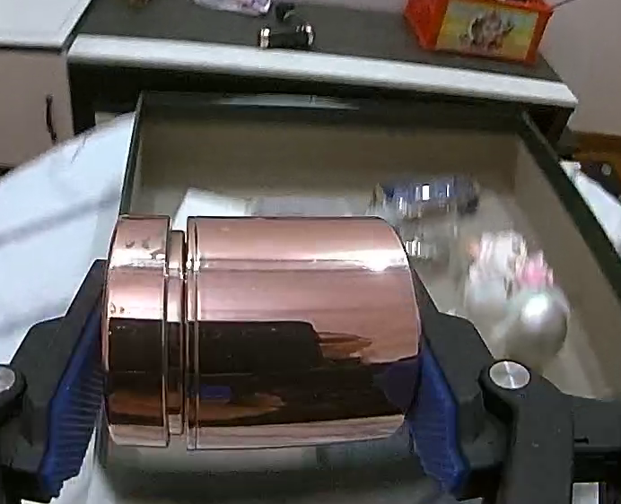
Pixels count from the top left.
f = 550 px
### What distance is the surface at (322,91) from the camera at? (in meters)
1.118 m.

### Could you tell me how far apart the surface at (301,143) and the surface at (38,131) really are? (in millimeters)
993 mm.

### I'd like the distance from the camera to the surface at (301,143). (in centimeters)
36.8 cm.

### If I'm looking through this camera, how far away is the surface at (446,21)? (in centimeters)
119.1 cm.

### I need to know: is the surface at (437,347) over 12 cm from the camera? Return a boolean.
False

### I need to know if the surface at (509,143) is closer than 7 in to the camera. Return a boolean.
False

